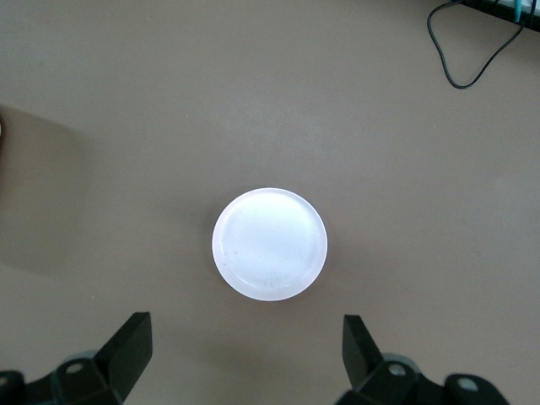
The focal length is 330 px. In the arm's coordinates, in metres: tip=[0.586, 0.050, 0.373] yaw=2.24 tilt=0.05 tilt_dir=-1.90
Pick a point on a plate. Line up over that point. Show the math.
Plate: at (268, 238)
Spot straight below the gripper: (269, 223)
Offset right in the picture: about -0.002 m
Offset up in the picture: about -0.024 m
Picture right, in the arm's axes = (cos(yaw), sin(yaw)) = (cos(2.24), sin(2.24)) = (-0.620, 0.784)
Picture up, in the arm's axes = (-sin(yaw), cos(yaw)) = (-0.784, -0.620)
Move = offset right * picture right + offset up * picture up = -0.002 * (-0.620, 0.784) + (-0.024) * (-0.784, -0.620) = (0.020, 0.013) m
Goal = tip + move = (0.586, 0.050) + (0.020, 0.013) = (0.606, 0.063) m
Length of the move = sqrt(0.020^2 + 0.013^2) = 0.024 m
Already lined up (within 0.02 m)? 0.024 >= 0.02, so no
